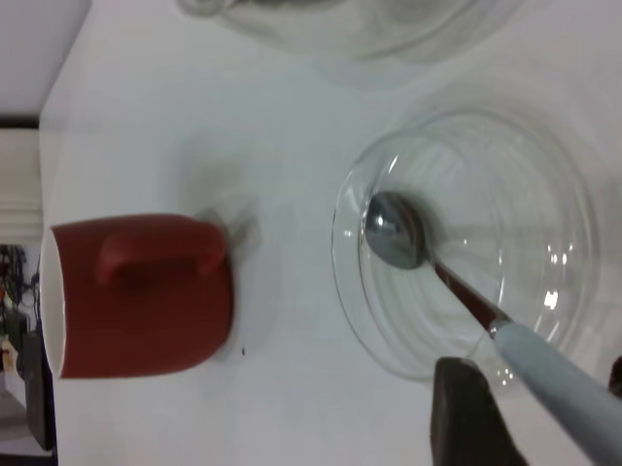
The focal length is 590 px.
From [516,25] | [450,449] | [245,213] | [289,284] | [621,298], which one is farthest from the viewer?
[245,213]

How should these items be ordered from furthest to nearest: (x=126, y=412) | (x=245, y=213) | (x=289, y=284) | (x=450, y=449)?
(x=126, y=412), (x=245, y=213), (x=289, y=284), (x=450, y=449)

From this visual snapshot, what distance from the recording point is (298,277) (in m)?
0.273

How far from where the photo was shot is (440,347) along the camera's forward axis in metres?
0.197

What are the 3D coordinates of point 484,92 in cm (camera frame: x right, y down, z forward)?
(5.3, -4.4, 17.9)

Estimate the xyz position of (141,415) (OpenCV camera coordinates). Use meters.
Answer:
(-0.138, 0.149, 0.500)

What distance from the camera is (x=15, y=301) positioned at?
205.5 centimetres

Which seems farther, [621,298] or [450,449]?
[621,298]

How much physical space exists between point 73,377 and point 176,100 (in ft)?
0.629

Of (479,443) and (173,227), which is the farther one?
(173,227)

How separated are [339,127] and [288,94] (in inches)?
1.80

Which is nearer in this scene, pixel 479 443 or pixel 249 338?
pixel 479 443

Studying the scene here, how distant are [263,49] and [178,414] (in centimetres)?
26.2

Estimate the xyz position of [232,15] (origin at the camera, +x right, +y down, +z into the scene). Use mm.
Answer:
(-40, -121, 322)

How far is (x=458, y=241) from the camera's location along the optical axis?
0.620 feet

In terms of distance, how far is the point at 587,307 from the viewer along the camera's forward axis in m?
0.153

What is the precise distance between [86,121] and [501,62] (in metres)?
0.555

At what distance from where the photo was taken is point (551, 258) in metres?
0.161

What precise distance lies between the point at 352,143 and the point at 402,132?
30 mm

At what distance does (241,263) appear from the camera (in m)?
0.323

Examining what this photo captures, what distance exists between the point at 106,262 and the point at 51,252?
2.84 inches

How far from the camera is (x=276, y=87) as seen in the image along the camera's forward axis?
11.19 inches

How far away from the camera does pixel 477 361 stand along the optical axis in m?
0.184
